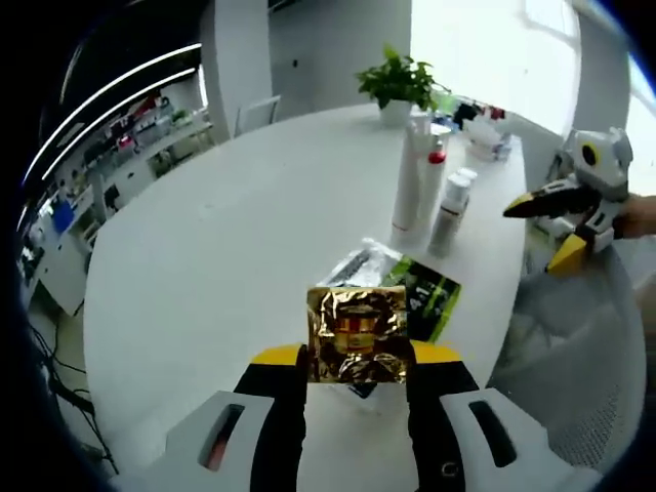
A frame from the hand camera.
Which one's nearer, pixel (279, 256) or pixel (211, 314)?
pixel (211, 314)

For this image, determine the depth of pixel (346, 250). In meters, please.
0.321 meters

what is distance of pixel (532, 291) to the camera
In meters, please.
0.241 meters

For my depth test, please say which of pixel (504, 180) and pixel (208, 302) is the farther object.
pixel (504, 180)

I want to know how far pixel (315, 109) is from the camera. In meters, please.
2.466 meters

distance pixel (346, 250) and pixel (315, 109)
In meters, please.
2.925 meters

